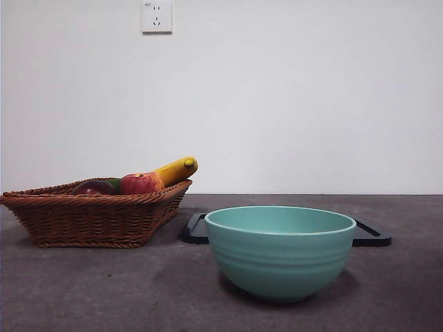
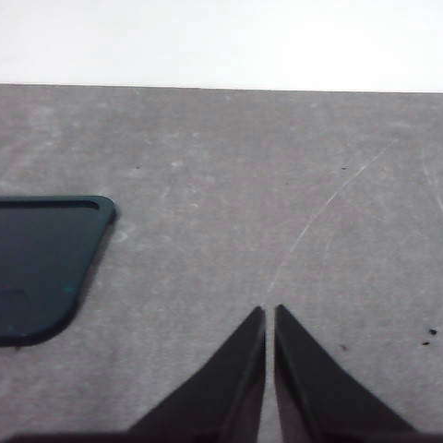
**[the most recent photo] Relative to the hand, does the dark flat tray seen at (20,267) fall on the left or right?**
Left

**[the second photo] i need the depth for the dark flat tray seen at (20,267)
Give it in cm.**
30.1 cm

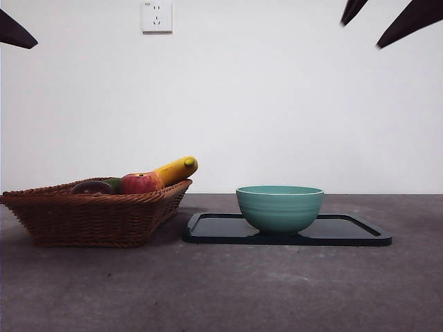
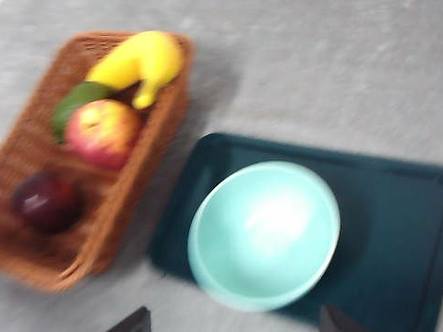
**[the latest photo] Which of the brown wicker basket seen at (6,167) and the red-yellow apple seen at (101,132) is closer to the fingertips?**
The red-yellow apple

